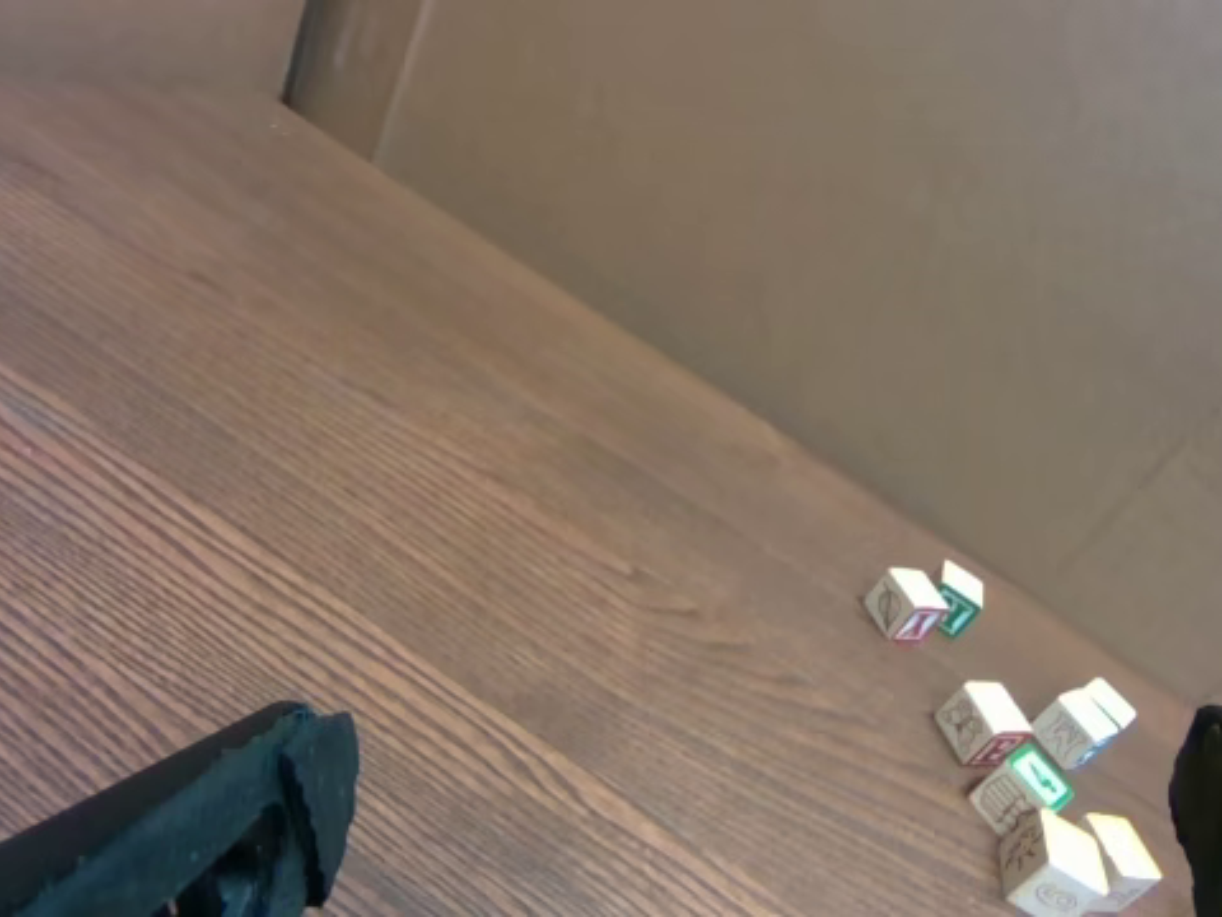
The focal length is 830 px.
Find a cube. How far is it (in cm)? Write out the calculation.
Location: (981, 722)
Edges: (952, 751), (1011, 698)
Span in the image = sqrt((1011 - 952)**2 + (751 - 698)**2) = 79 px
Actual span ~ 4.0 cm
Distance = focal length * actual span / span in the image = 830 * 4.0 / 79 = 42.0 cm
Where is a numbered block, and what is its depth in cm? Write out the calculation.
Location: (902, 602)
Edges: (881, 580), (930, 628)
Span in the image = sqrt((930 - 881)**2 + (628 - 580)**2) = 69 px
Actual span ~ 3.9 cm
Distance = focal length * actual span / span in the image = 830 * 3.9 / 69 = 46.9 cm
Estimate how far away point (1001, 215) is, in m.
0.56
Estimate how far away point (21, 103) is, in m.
0.47
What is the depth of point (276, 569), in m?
0.30
